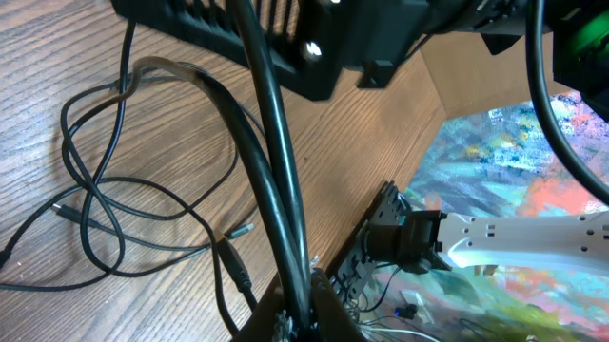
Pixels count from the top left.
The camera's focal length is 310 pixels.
The depth at the surface at (241,198) is 0.419 m.
The difference in camera distance, the surface at (320,148) minus the surface at (15,104), is 0.260 m.
Comparing the surface at (122,306) and the surface at (507,214), the more distant object is the surface at (507,214).
